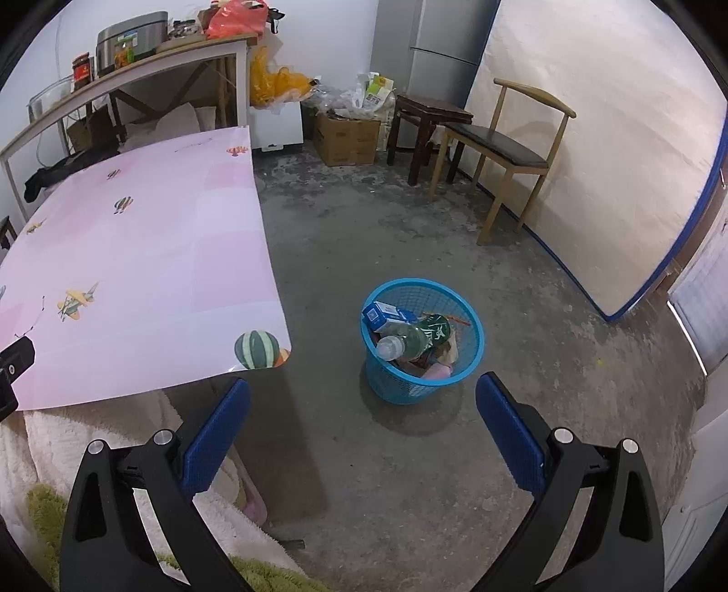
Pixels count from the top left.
Find the distance between the blue carton seen at (385, 314) and the camera. Answer in cm. A rough figure will do.
=> around 50 centimetres
What is the distance between the camera and the cardboard box seen at (345, 132), in cm? A rough figure will do.
=> around 128 centimetres
Which is the far one, pixel (470, 235) or pixel (450, 79)?
=> pixel (450, 79)
i need the depth for the dark stool seen at (427, 119)
Answer in cm. A rough figure will do.
=> around 107 centimetres
distance from camera to pixel (498, 505), in cm? A rough figure will do.
=> around 47 centimetres
Tell me the distance from the camera to pixel (464, 380). Answer in cm. A rough figure will do.
=> around 68 centimetres
